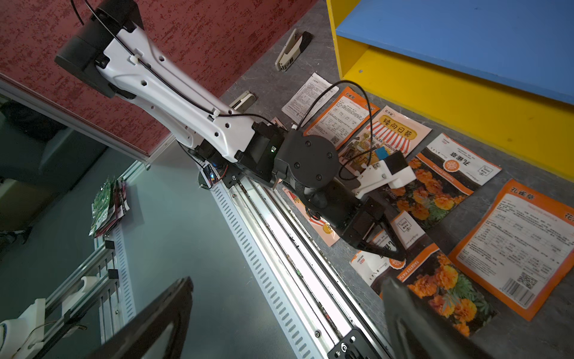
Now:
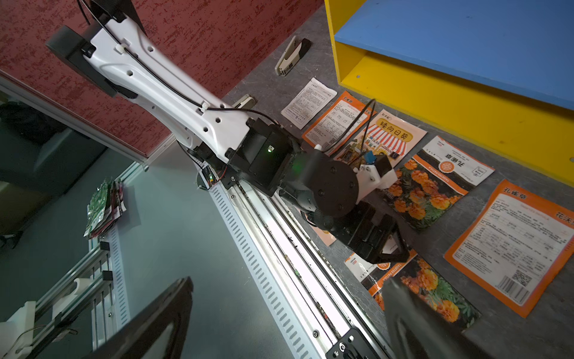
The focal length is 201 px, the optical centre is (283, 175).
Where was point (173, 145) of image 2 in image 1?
[174, 144]
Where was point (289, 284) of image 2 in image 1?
[291, 284]
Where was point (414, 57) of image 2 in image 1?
[418, 53]
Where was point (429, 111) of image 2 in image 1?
[434, 107]
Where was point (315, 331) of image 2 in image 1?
[317, 331]
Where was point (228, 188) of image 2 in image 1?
[229, 187]
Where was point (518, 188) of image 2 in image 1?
[526, 188]
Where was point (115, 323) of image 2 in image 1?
[122, 320]
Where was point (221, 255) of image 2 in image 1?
[223, 254]
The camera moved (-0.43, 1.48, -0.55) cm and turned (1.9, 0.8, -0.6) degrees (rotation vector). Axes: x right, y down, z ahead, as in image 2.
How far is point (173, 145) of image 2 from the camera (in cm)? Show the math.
In image 1: (174, 144)
Lens distortion: small
With the camera's turn undone = (174, 144) rotated by (-1.9, -0.8, 0.6) degrees = (171, 149)
Disparity in y = 149 - 145 = 4 px, too small to triangulate
Depth: about 76.5 cm
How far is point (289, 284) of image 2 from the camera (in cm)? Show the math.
In image 1: (291, 284)
Lens distortion: small, but non-square pixels can throw off triangulation
Depth: about 42.1 cm
